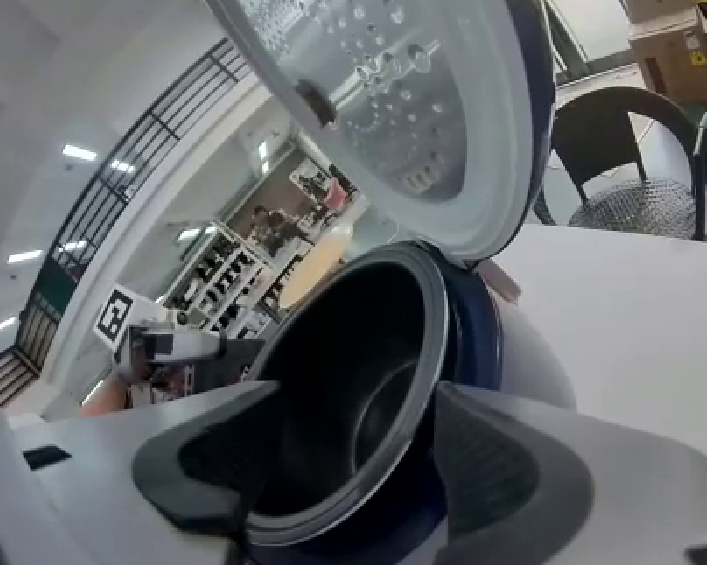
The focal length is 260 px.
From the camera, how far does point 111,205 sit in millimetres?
3907

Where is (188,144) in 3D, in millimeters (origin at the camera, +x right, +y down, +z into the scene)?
(-2805, -2274, 3696)

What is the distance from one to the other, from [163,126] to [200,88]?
3.186 ft

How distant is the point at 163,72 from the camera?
11.233ft

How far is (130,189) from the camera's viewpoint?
12.958 feet

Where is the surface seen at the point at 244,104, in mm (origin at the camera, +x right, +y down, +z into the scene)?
(-1928, -3074, 3840)

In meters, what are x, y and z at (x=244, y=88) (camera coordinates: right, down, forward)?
(-1.910, -3.310, 3.696)

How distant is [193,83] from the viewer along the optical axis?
3627 millimetres

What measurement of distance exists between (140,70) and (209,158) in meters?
2.44

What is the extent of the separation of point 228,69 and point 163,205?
2.79 meters

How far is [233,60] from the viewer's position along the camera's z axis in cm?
371.5

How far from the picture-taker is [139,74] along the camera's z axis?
3.30 metres

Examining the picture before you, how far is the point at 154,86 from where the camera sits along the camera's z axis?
345.5cm

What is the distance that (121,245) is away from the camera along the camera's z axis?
3.88 metres

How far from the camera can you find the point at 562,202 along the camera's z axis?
4.907ft
